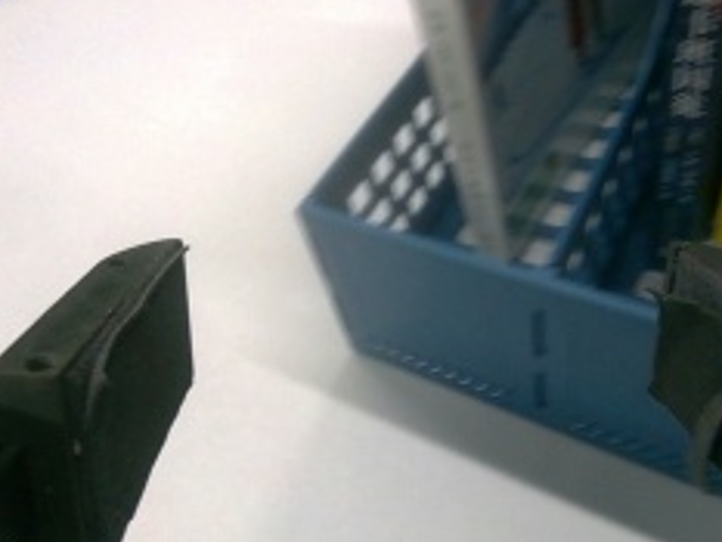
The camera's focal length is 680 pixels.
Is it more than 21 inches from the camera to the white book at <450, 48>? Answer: no
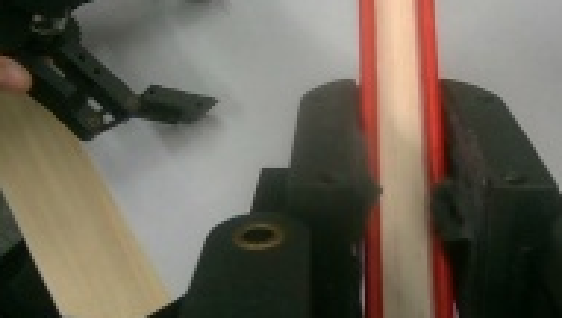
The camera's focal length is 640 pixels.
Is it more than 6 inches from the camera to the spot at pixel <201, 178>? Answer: yes
